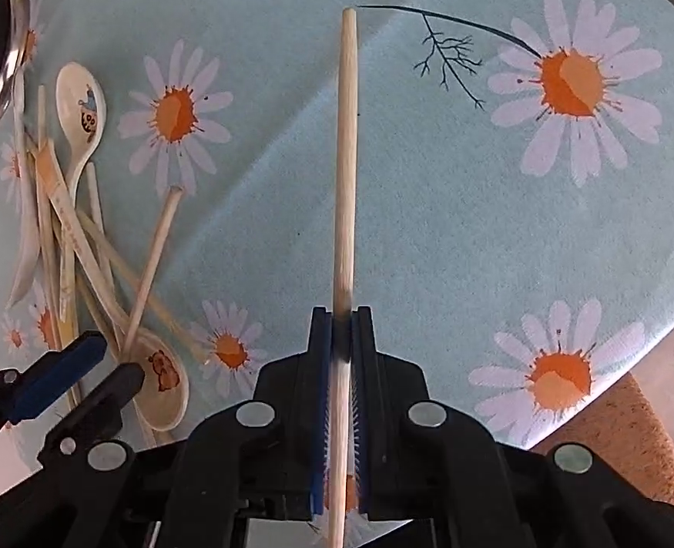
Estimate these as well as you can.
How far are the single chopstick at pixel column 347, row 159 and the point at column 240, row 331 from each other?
about 9.9 cm
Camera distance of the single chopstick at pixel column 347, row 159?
about 11.8 cm
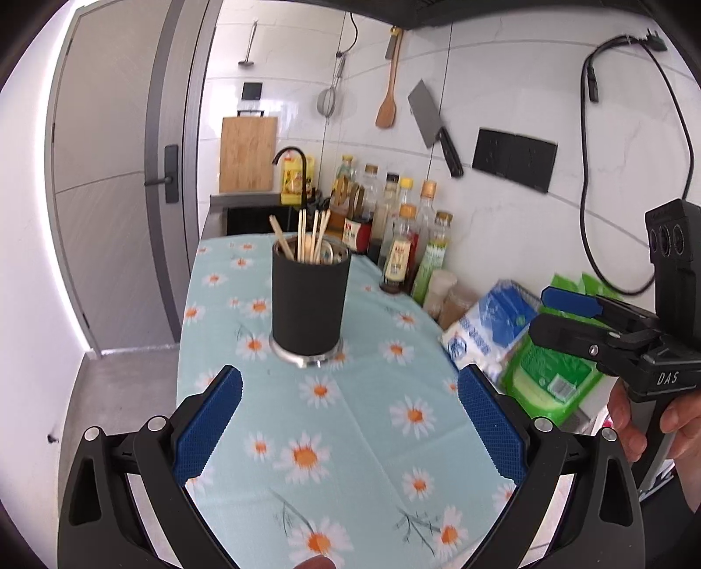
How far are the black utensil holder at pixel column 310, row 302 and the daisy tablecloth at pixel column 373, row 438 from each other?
about 18.9 cm
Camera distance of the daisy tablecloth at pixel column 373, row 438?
about 29.7 cm
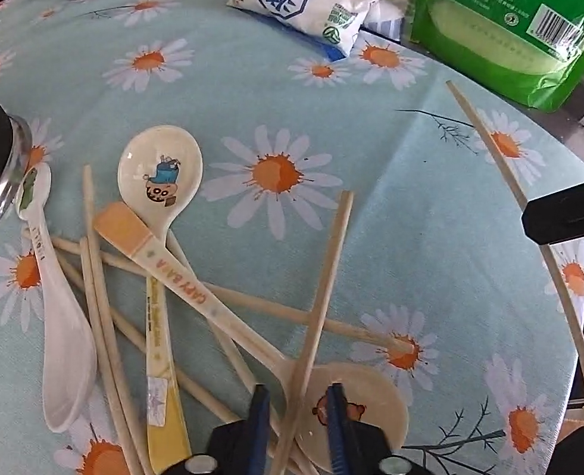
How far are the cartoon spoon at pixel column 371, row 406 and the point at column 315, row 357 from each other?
about 3.0 cm
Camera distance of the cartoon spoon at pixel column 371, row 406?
about 12.8 cm
